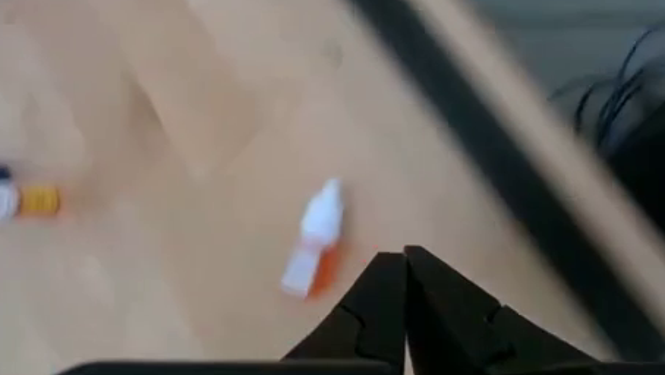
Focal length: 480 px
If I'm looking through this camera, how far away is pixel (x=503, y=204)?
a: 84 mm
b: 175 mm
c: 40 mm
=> b
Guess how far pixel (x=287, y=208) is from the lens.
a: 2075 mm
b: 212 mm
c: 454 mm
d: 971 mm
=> b
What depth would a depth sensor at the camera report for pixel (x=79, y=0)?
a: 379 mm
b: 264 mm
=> b
